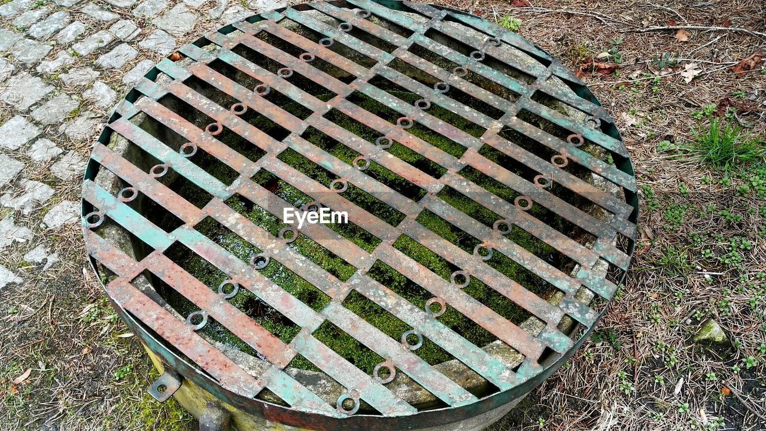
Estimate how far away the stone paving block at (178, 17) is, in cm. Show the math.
Edge pixels: (158, 27), (188, 7)
Real span ~ 24.1 cm
Apparent span = sqrt((188 - 158)**2 + (27 - 7)**2) = 36 px
Focal length ~ 560 px
Distance from the camera = focal length * real span / apparent span = 560 * 24.1 / 36 = 374.9 cm
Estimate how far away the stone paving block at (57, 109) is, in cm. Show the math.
Edge pixels: (38, 121), (74, 99)
Real span ~ 24.5 cm
Apparent span = sqrt((74 - 38)**2 + (121 - 99)**2) = 42 px
Distance from the camera = focal length * real span / apparent span = 560 * 24.5 / 42 = 326.7 cm
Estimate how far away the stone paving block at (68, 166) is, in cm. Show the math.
Edge pixels: (56, 176), (82, 155)
Real span ~ 17.8 cm
Apparent span = sqrt((82 - 56)**2 + (176 - 155)**2) = 33 px
Distance from the camera = focal length * real span / apparent span = 560 * 17.8 / 33 = 302.1 cm
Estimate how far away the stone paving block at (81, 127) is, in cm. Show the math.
Edge pixels: (66, 135), (100, 115)
Real span ~ 22.1 cm
Apparent span = sqrt((100 - 66)**2 + (135 - 115)**2) = 39 px
Distance from the camera = focal length * real span / apparent span = 560 * 22.1 / 39 = 317.3 cm
